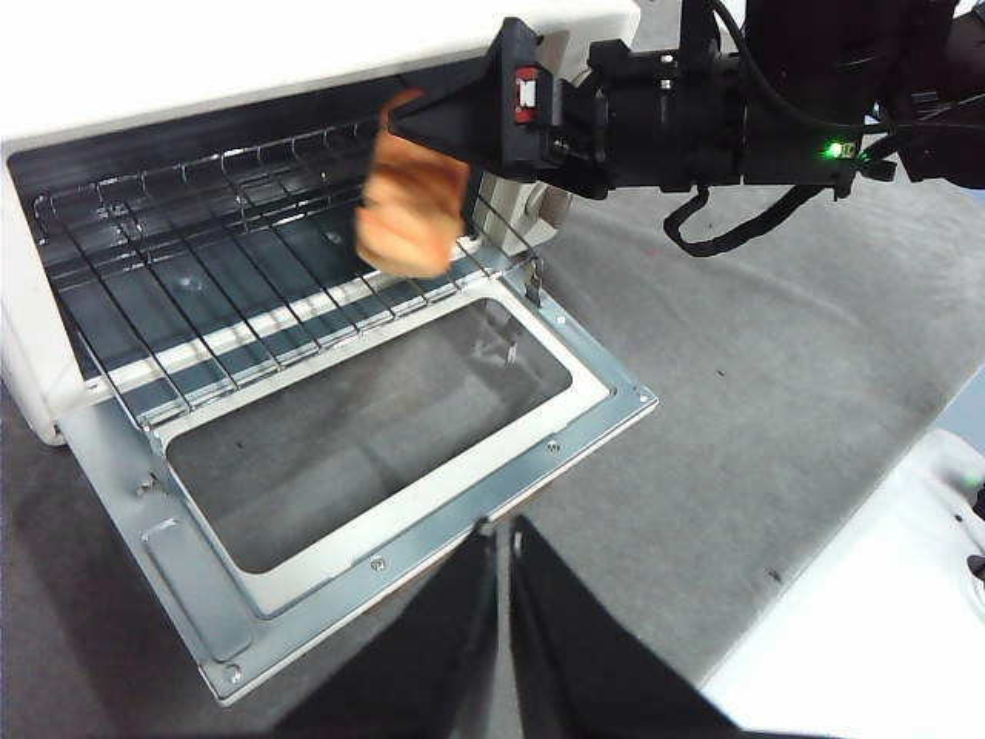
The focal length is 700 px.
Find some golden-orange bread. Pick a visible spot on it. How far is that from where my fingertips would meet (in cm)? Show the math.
Where the fingertips would meet: pixel (510, 538), depth ≈ 12.3 cm
Golden-orange bread: pixel (408, 222), depth ≈ 37.4 cm
Forward = object depth - fingertip depth = 37.4 - 12.3 = 25.1 cm
Right of the fingertips ≈ -5.2 cm
Down from the fingertips ≈ -10.9 cm
Total distance = sqrt(forward^2 + right^2 + down^2) = sqrt(25.1^2 + (-5.2)^2 + (-10.9)^2) = 27.9 cm
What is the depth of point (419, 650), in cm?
7.8
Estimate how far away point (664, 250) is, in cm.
61.6
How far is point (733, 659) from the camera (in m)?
0.395
